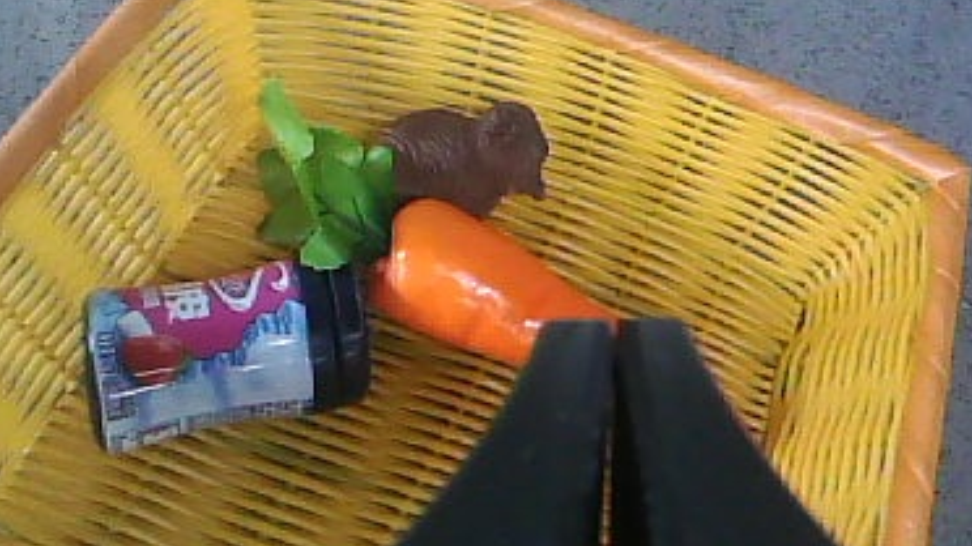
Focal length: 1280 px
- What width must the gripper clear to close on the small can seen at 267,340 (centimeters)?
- 4.2 cm
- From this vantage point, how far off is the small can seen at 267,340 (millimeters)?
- 380 mm
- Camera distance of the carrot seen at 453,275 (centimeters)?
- 40.1 cm
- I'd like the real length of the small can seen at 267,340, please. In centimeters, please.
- 7.8 cm
